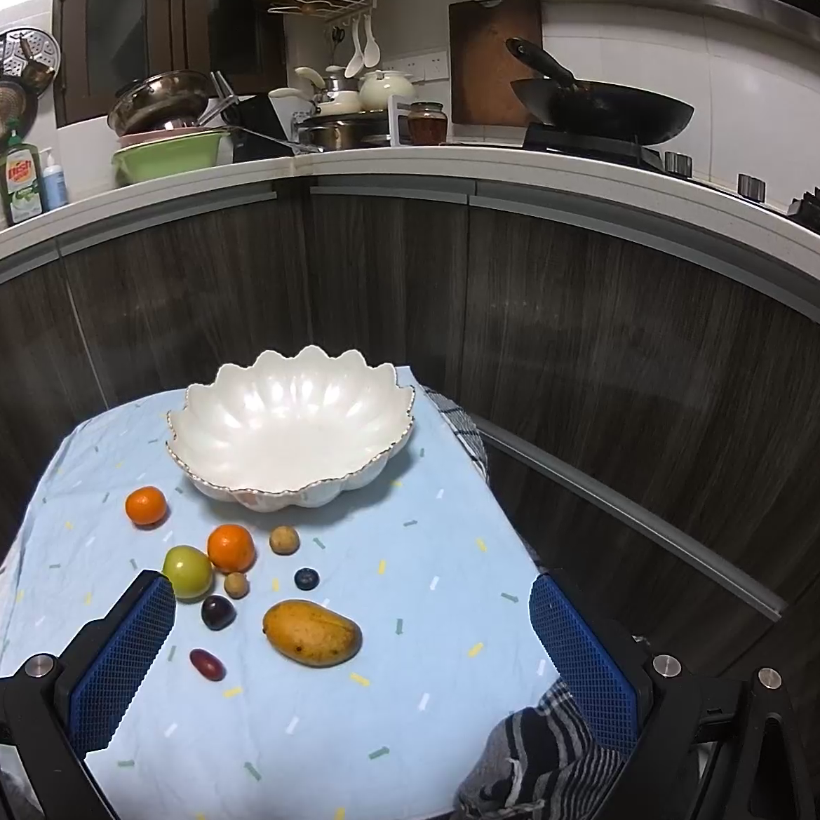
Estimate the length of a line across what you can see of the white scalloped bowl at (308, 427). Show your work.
Physical size ≈ 27.2 cm
Edge pixels: (169, 441), (412, 416)
Apparent size = sqrt((412 - 169)^2 + (441 - 416)^2) = 244 px
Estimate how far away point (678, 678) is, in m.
0.056
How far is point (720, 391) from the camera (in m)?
0.323
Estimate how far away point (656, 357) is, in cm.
37.4
